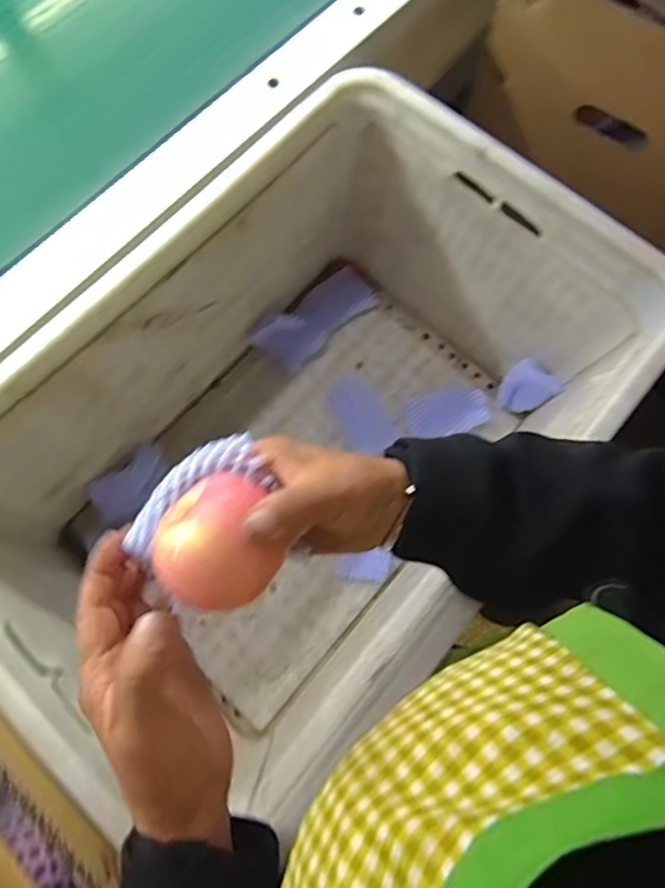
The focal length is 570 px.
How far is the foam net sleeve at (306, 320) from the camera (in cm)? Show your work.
Opposite edges: (267, 356), (363, 276)
Actual size ≈ 15.3 cm
Size in the image = √((363 − 267)² + (356 − 276)²) = 125 px
Distance = focal length × actual size / size in the image = 570 × 15.3 / 125 = 69.8 cm
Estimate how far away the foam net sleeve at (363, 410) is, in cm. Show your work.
Opposite edges: (338, 379), (381, 453)
Actual size ≈ 10.2 cm
Size in the image = √((381 − 338)² + (453 − 379)²) = 86 px
Distance = focal length × actual size / size in the image = 570 × 10.2 / 86 = 67.6 cm
